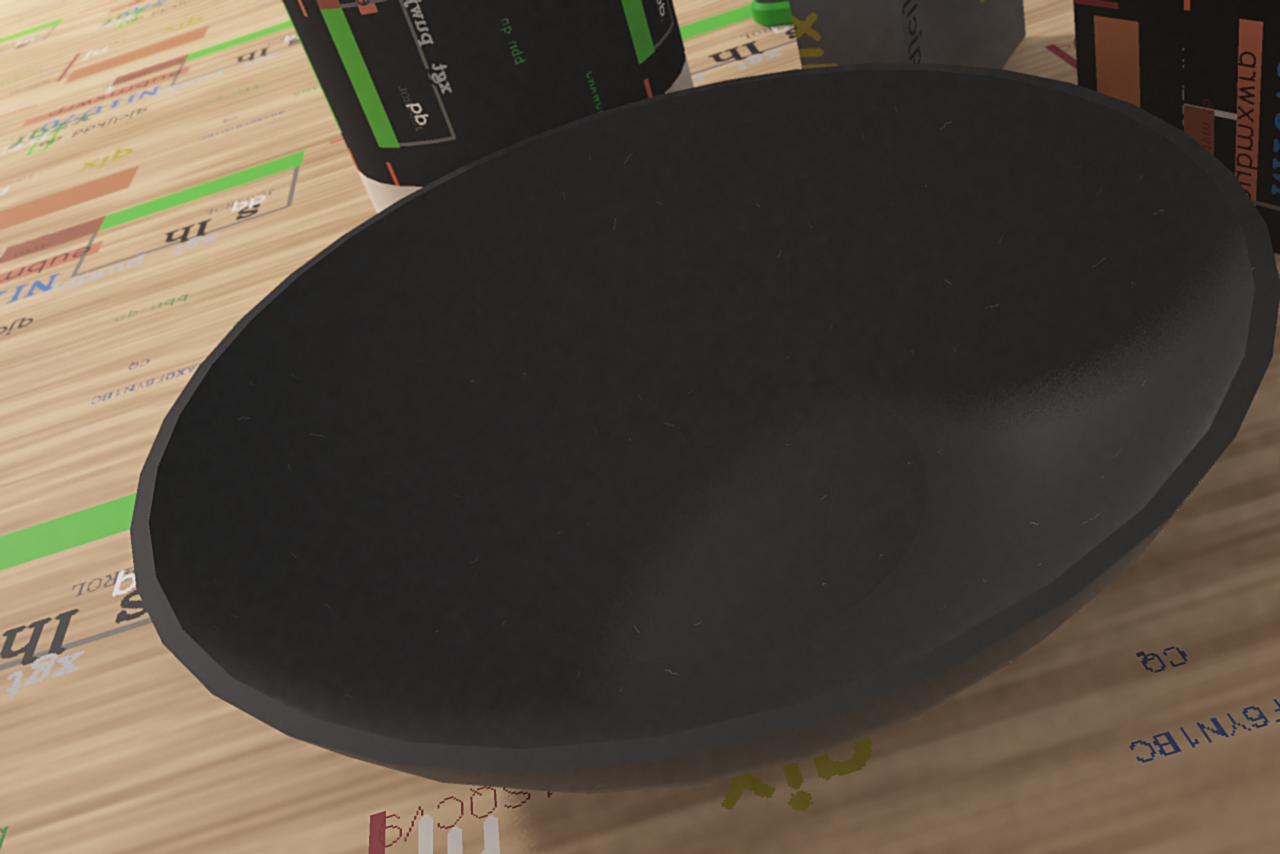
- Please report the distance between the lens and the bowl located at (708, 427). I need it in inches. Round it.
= 9
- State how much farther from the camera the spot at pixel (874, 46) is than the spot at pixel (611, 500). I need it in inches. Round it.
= 2
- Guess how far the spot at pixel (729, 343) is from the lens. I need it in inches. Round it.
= 10
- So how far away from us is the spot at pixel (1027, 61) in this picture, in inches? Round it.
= 13
